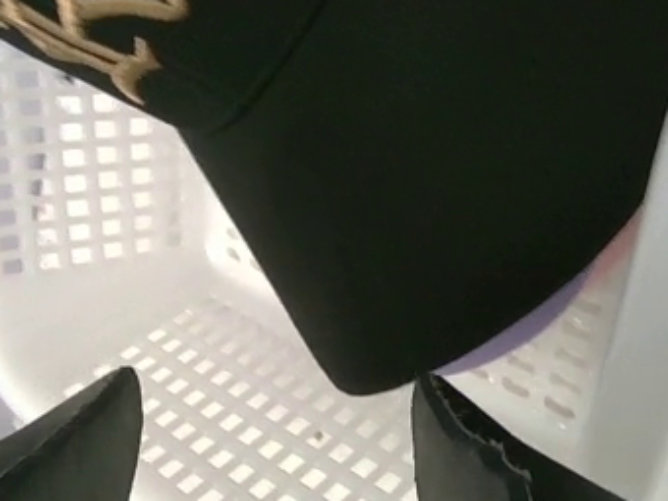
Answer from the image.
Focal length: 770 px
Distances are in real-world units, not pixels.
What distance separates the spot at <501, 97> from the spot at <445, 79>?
1.3 centimeters

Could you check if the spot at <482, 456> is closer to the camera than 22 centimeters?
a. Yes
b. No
a

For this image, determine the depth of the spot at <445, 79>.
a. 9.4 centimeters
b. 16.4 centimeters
b

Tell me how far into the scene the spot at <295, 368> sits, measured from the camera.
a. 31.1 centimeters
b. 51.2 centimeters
a

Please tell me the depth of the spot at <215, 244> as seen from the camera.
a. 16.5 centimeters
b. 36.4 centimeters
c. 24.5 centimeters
b

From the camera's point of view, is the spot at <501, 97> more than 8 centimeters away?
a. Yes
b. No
a

